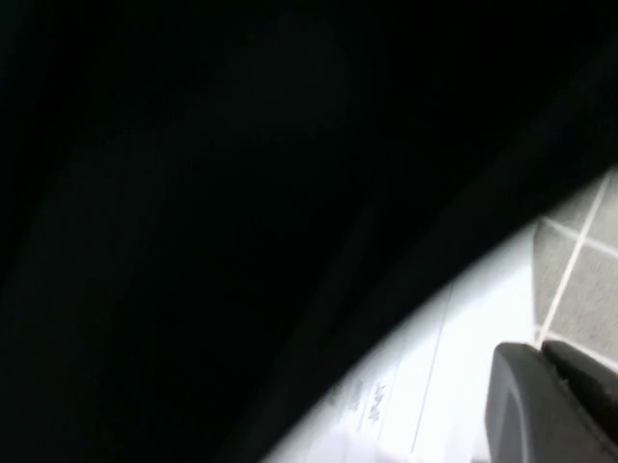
- pixel x=580, y=283 camera range: 31.0 cm.
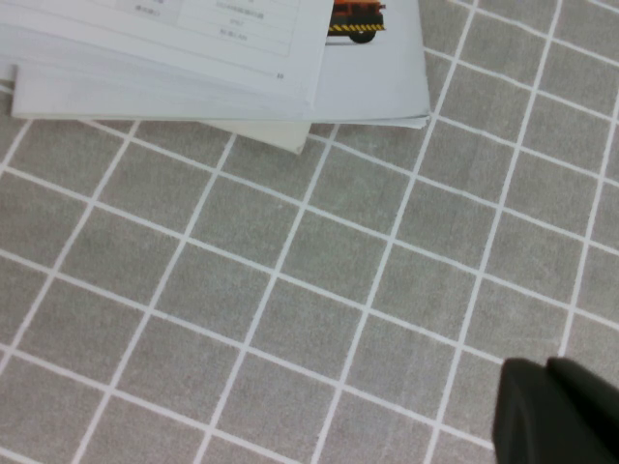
- pixel x=130, y=105 camera range: 30.4 cm.
